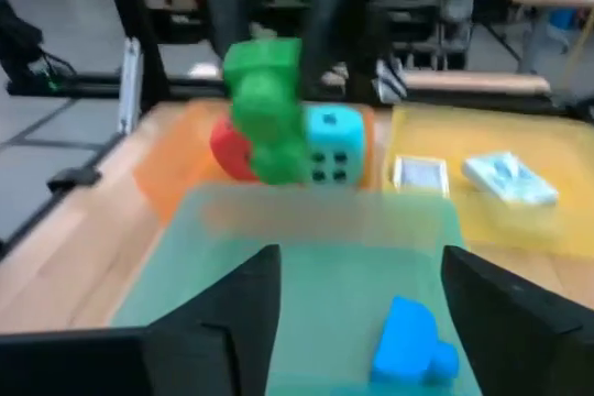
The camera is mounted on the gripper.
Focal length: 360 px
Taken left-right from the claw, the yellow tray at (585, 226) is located 0.234 metres to the right.
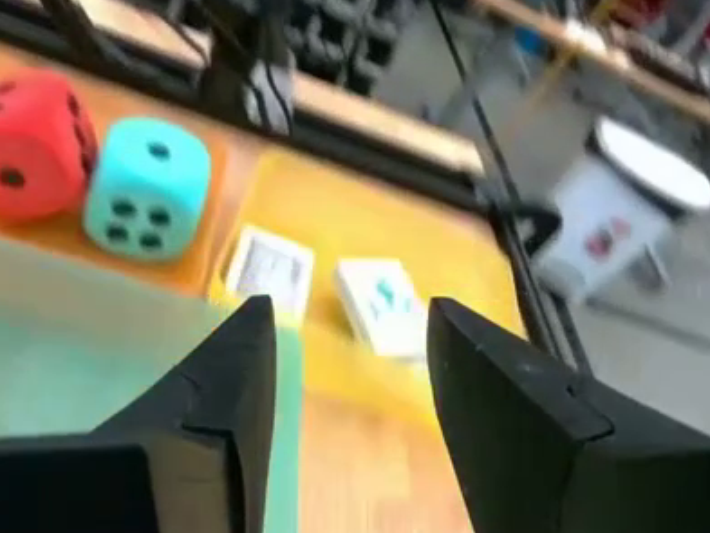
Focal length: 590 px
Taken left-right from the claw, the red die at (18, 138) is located 0.190 metres to the left.
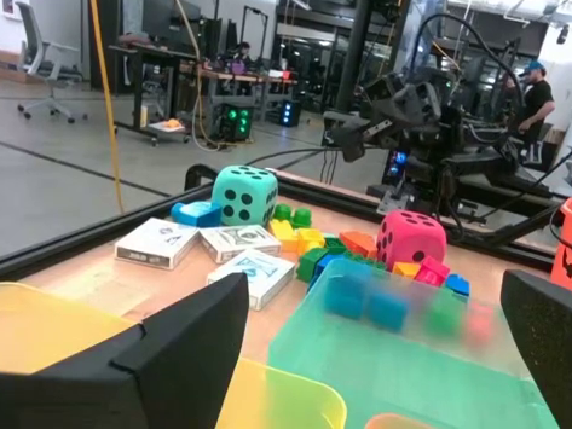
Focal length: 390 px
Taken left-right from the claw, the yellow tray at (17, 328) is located 0.240 metres to the left.
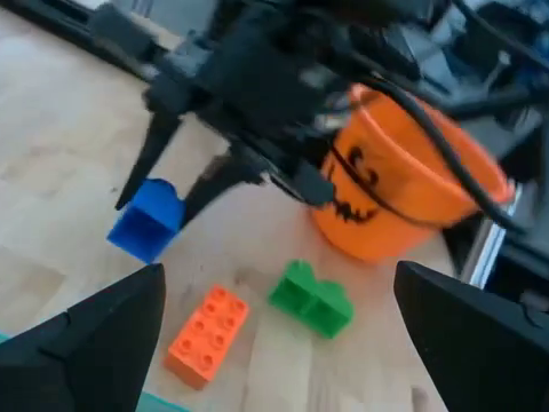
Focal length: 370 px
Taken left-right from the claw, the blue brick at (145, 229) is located 0.071 metres to the left.
